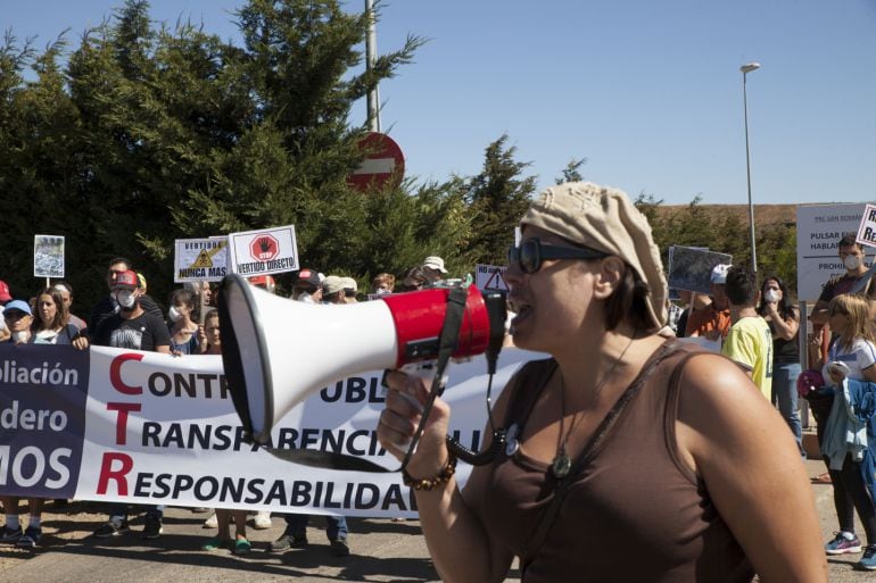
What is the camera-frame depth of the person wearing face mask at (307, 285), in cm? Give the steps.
Edge pixels: (307, 268), (307, 302)
True size across the view ≈ 30.9 cm
Size in the image = 302 − 268 = 34 px
Focal length ≈ 980 px
Distance = focal length × true size / size in the image = 980 × 30.9 / 34 = 890.6 cm
